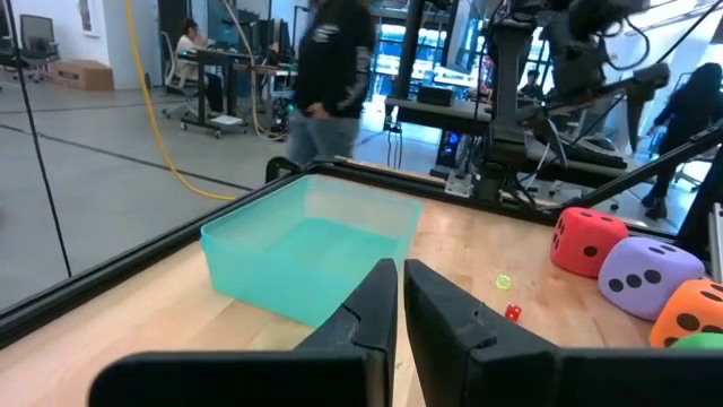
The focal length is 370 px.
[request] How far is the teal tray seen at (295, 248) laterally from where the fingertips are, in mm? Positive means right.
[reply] -103
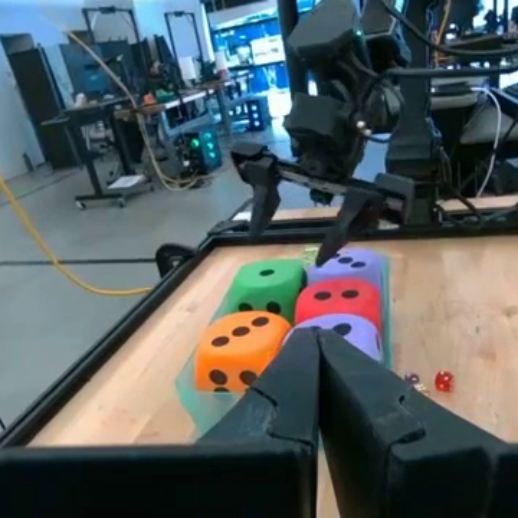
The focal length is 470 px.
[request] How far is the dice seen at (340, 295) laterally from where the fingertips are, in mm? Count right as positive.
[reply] +56
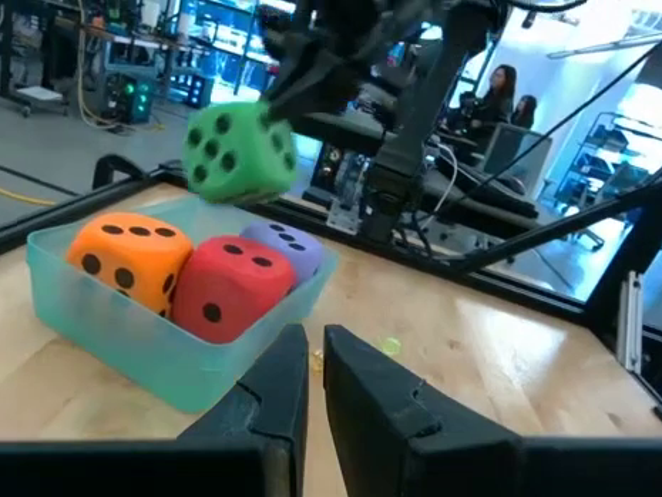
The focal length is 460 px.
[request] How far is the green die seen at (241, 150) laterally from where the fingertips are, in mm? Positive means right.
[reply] -36
